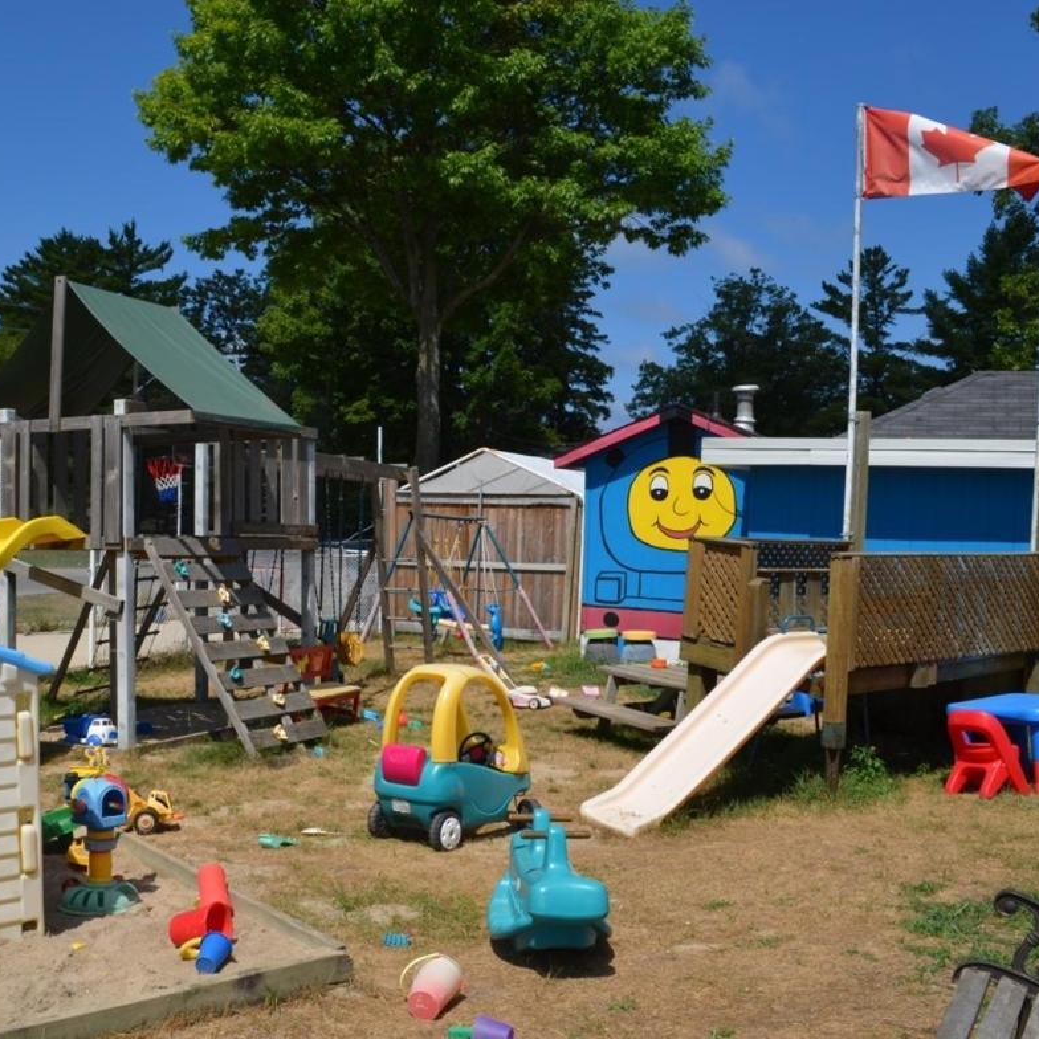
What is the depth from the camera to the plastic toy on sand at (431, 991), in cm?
520.3
